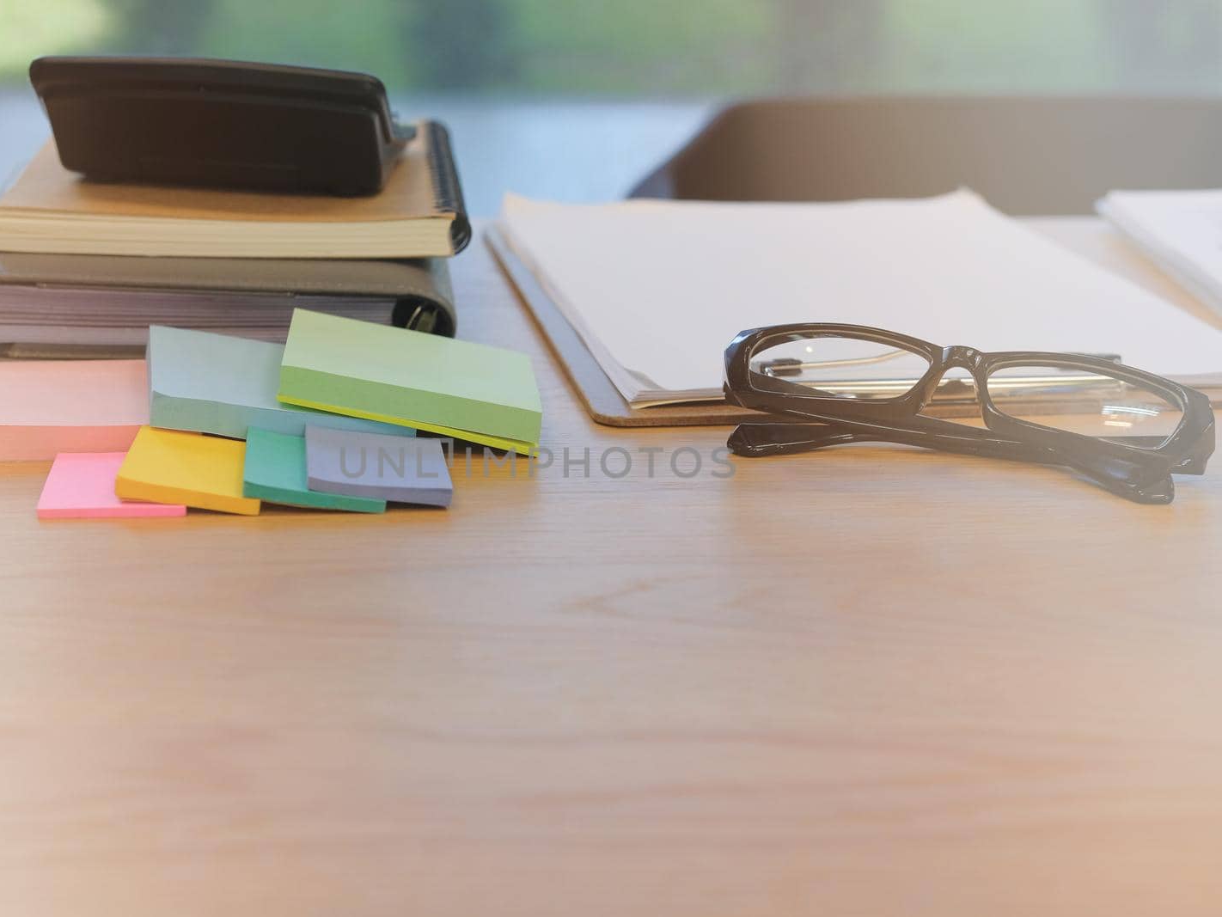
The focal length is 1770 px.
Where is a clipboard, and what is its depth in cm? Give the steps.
Location: (607, 391)
Edges: (486, 247), (978, 415)
Size in pixels = √((978 − 486)² + (415 − 247)²) = 520 px
Actual size ≈ 16.8 cm
Depth = focal length × actual size / size in pixels = 1770 × 16.8 / 520 = 57.2 cm
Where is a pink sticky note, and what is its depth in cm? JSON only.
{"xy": [39, 410], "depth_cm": 51.5}
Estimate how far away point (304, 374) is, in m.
0.50
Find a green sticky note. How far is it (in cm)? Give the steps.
Location: (412, 381)
Edges: (284, 353), (541, 412)
Size in pixels = √((541 − 284)² + (412 − 353)²) = 264 px
Actual size ≈ 7.7 cm
Depth = focal length × actual size / size in pixels = 1770 × 7.7 / 264 = 51.6 cm
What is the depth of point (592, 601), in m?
0.46
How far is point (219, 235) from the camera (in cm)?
56.7
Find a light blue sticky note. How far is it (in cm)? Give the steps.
Location: (231, 388)
Edges: (149, 363), (412, 435)
Size in pixels = √((412 − 149)² + (435 − 363)²) = 273 px
Actual size ≈ 7.8 cm
Depth = focal length × actual size / size in pixels = 1770 × 7.8 / 273 = 50.6 cm
